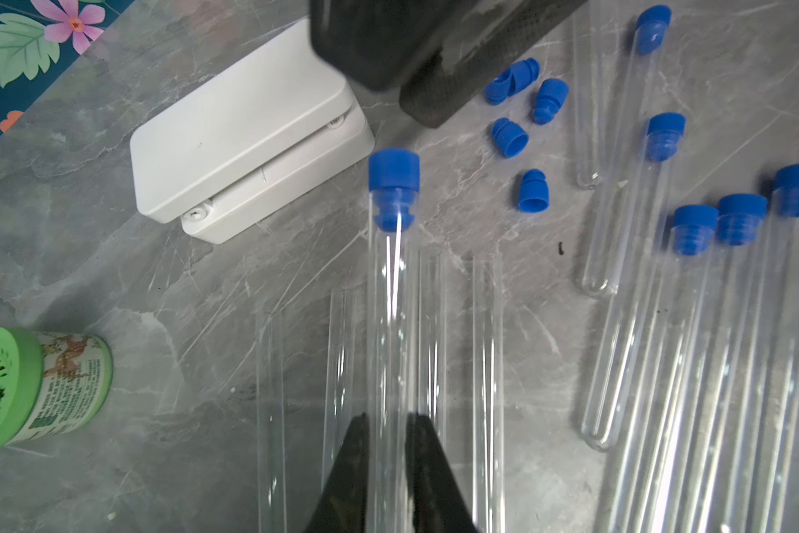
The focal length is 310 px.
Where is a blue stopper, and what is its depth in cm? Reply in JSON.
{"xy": [534, 187], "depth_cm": 17.1}
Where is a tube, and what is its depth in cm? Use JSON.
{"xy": [627, 308], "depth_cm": 15.6}
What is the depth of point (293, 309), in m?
0.202
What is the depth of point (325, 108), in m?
0.172
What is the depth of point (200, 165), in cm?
17.9
